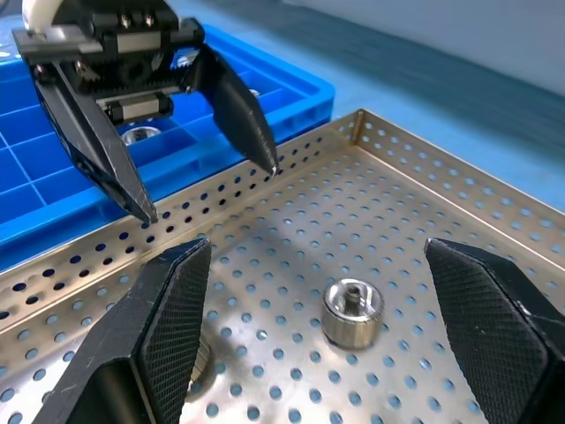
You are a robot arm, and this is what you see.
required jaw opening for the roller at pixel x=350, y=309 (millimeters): 33
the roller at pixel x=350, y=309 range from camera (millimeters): 196
